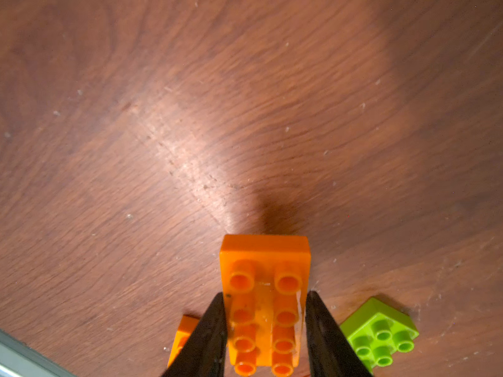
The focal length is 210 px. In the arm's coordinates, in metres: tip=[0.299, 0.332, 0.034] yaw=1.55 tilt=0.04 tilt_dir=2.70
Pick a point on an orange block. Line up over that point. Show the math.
Orange block: pixel (265, 263)
Where the gripper would land: (270, 305)
Offset right in the image ≈ -0.003 m
Offset up in the image ≈ 0.027 m
Image right, in the arm's axes = (cos(yaw), sin(yaw)) = (cos(1.55), sin(1.55)) = (0.021, 1.000)
Image up, in the arm's axes = (-sin(yaw), cos(yaw)) = (-1.000, 0.021)
Move = offset right × image right + offset up × image up = -0.003 × (0.021, 1.000) + 0.027 × (-1.000, 0.021) = (-0.027, -0.002) m
Target = tip + move = (0.299, 0.332) + (-0.027, -0.002) = (0.272, 0.330) m
Distance to move = √((-0.027)² + (-0.002)²) = 0.027 m
Lined up before moving (within 0.02 m)? 0.027 ≥ 0.02, so no
